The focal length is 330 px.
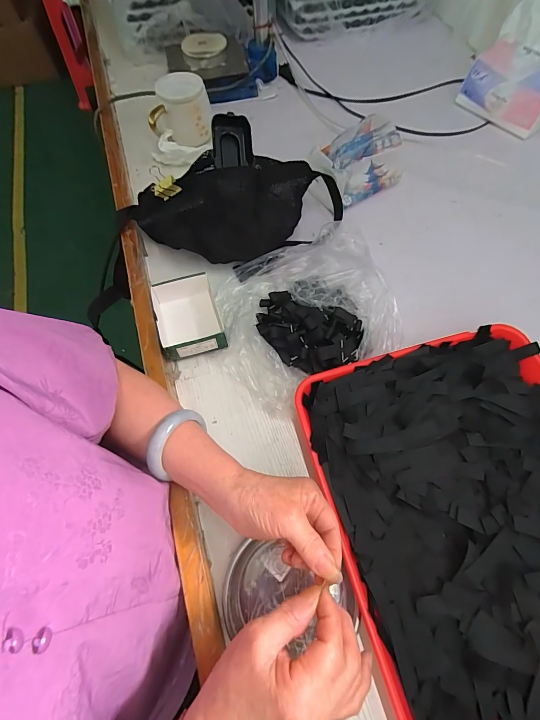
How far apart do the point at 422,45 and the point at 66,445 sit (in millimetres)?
1080

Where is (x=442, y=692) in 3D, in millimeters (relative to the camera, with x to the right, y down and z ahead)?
(153, 294, 296)

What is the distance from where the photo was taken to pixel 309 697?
21.1cm

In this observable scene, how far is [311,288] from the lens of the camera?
17.90 inches

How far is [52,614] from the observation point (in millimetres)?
201

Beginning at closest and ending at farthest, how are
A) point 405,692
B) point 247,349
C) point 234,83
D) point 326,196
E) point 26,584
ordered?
point 26,584 → point 405,692 → point 247,349 → point 326,196 → point 234,83

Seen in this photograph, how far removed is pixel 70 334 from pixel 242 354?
0.634 ft

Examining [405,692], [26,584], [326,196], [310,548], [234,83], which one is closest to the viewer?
[26,584]

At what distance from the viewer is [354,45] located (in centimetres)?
76.4

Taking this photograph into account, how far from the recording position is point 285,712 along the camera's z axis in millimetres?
207

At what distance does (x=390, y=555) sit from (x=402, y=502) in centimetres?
5.2

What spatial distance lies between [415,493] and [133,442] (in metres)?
0.296

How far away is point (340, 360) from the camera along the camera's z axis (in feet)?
1.352

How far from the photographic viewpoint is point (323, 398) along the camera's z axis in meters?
0.396

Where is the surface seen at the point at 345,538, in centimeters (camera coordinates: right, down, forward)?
(7.5, 17.8, 33.4)

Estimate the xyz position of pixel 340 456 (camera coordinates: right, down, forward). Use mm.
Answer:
(77, 106, 365)

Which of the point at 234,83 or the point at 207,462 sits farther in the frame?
the point at 234,83

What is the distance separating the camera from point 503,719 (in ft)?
0.961

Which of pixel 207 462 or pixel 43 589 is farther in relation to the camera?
pixel 207 462

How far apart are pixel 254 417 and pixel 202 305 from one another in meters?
0.187

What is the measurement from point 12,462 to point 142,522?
11.7cm

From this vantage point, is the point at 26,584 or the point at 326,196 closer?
the point at 26,584

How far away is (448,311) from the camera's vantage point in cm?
47.6
